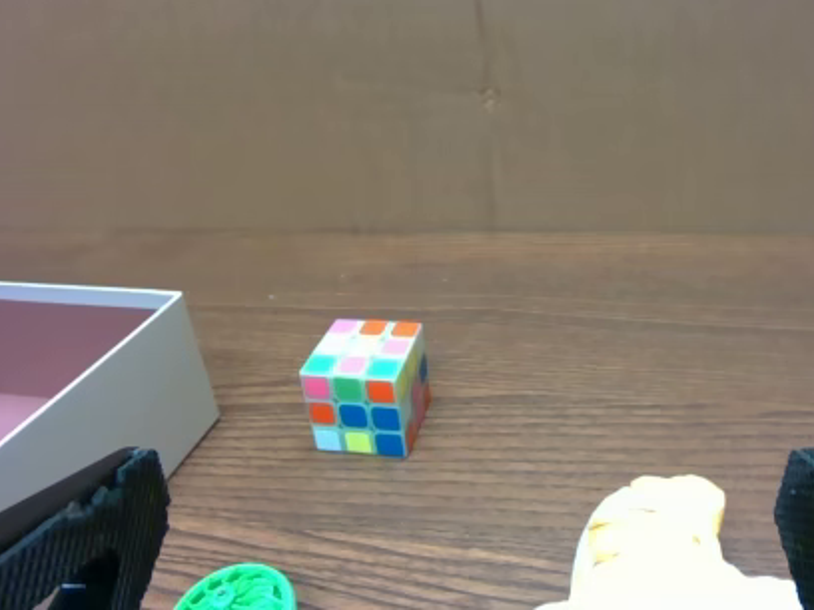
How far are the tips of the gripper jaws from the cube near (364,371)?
roughly 262 mm
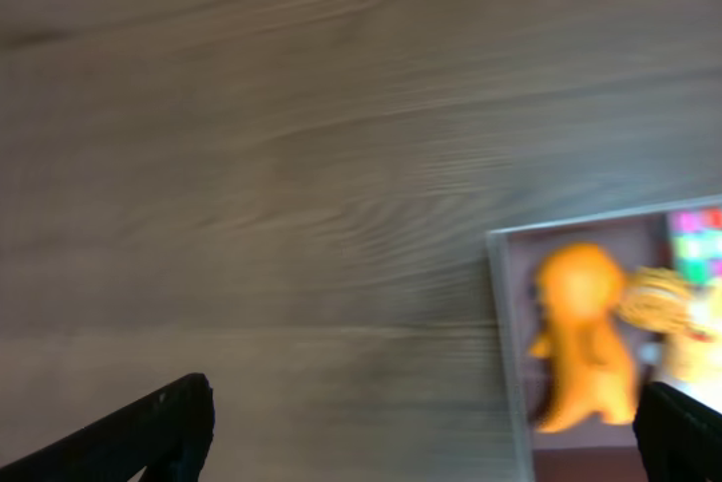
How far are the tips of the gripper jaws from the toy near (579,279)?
roughly 262 mm
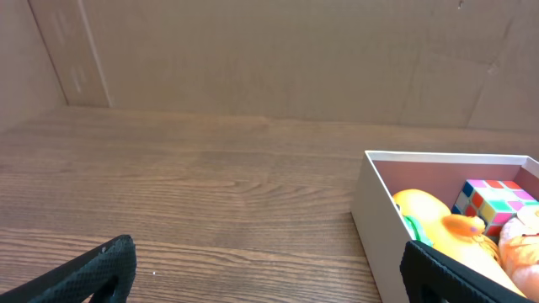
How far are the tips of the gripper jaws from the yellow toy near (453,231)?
roughly 220 mm
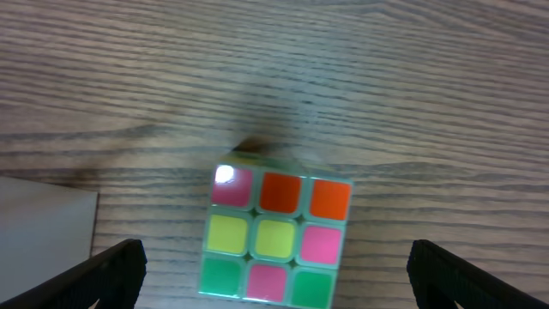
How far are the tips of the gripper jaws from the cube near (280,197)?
roughly 22 mm
